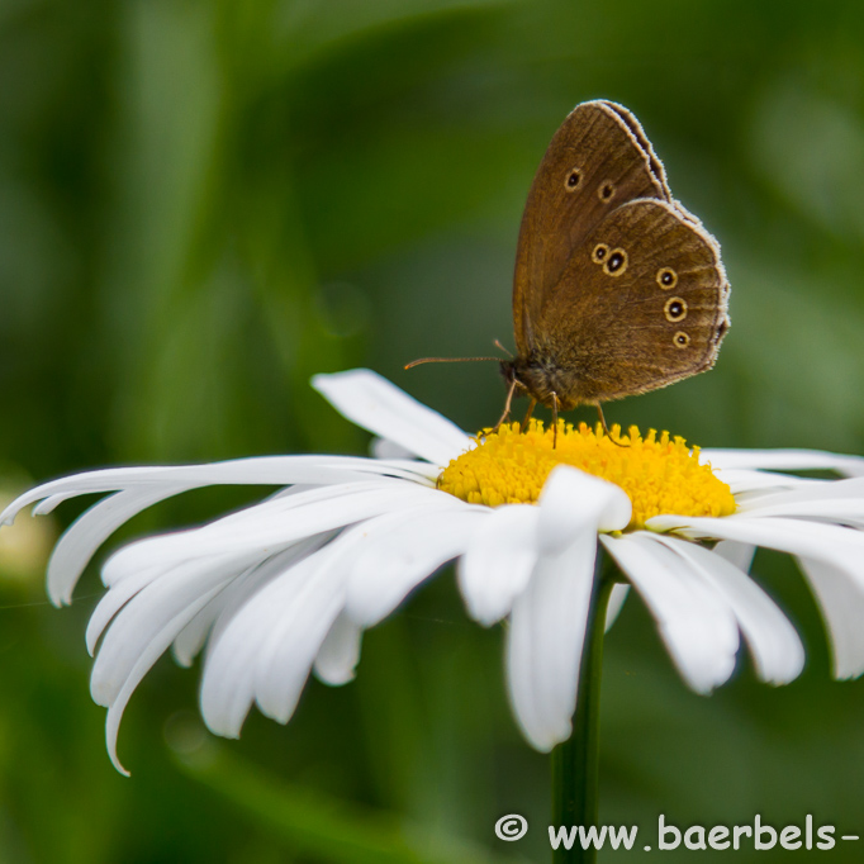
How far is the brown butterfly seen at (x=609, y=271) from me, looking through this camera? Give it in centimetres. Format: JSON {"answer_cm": 14.2}
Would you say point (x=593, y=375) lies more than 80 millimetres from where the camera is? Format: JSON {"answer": true}
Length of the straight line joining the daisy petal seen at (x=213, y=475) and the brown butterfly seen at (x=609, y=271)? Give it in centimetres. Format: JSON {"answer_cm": 4.1}
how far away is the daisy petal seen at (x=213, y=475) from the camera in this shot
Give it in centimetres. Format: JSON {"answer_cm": 12.0}
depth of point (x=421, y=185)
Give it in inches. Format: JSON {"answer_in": 7.7}
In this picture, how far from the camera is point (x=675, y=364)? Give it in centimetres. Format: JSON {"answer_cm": 14.5}
